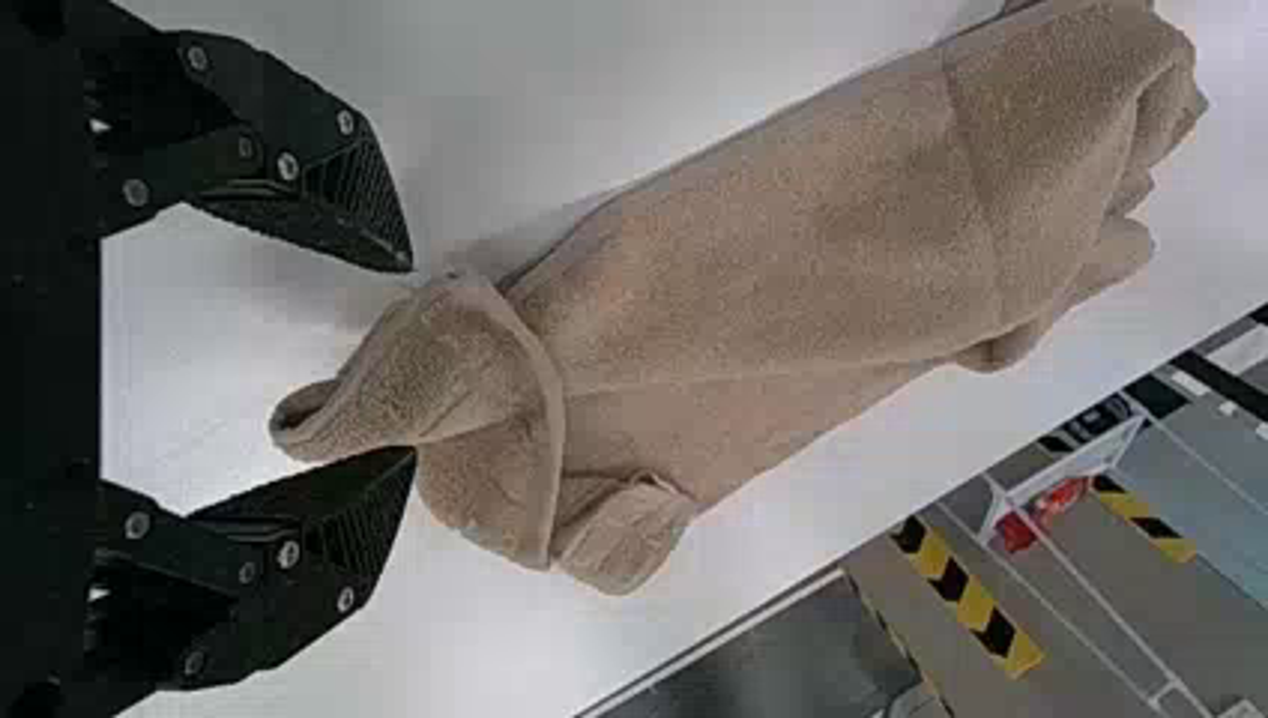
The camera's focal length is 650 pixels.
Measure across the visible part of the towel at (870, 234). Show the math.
Physical span ≈ 36.3 cm
Endpoints: (426, 499), (1189, 45)
Apparent span = √((1189 − 426)² + (499 − 45)²) = 888 px
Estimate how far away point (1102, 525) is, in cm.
211.1
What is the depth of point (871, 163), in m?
0.288
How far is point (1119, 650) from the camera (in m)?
1.860
